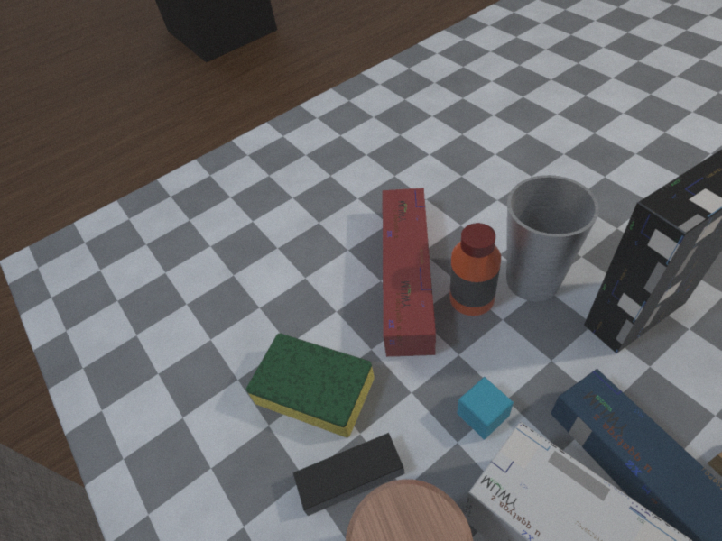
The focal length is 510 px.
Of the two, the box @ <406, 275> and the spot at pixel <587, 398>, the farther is the box @ <406, 275>.
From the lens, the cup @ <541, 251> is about 437 millimetres away.
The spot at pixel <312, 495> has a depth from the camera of 399 millimetres.
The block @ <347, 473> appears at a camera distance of 406 millimetres.
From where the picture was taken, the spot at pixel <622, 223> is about 558 millimetres away.
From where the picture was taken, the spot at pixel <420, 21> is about 2205 millimetres away.
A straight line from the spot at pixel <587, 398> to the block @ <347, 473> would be 201 millimetres long.
